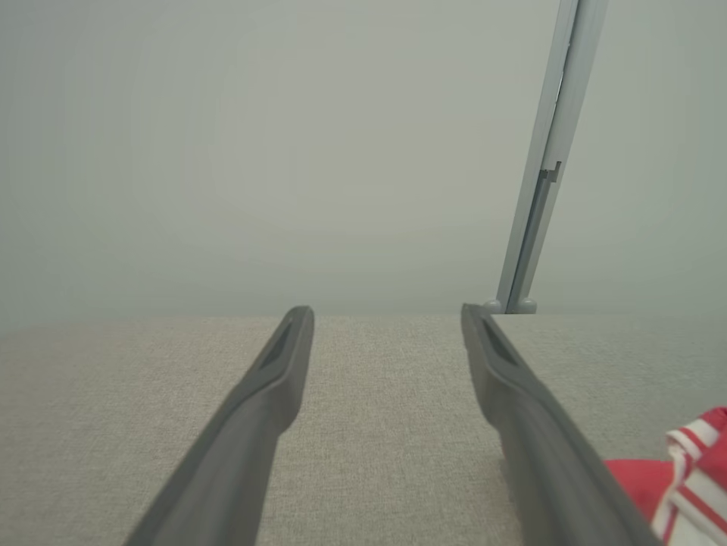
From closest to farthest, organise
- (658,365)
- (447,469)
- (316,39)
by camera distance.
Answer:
1. (447,469)
2. (658,365)
3. (316,39)

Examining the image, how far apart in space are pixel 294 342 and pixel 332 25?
0.55 metres

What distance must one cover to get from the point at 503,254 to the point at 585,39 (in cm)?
36.2

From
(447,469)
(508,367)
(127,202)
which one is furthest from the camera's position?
(127,202)

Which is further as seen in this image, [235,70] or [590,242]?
[590,242]

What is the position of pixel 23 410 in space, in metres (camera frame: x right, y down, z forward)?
(-0.232, 0.094, 0.256)

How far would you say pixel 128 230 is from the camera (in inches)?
23.19

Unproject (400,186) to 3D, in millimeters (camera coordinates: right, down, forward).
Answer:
(61, -141, 605)

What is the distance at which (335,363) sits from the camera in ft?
1.00

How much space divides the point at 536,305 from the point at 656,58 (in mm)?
461

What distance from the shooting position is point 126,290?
625 mm

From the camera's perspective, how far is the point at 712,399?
262mm

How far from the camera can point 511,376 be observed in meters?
0.08

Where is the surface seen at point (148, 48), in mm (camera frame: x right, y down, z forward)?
(-280, -292, 504)

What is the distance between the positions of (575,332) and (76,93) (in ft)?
2.25

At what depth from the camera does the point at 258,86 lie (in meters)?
0.53

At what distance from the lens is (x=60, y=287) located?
0.61 m

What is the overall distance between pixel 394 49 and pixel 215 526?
1.966 ft

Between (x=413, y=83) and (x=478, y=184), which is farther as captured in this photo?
(x=478, y=184)

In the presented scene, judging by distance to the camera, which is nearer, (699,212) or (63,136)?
(63,136)

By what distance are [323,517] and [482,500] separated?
0.278 feet

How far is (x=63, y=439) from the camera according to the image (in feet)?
0.76

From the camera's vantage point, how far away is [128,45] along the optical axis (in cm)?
50.0
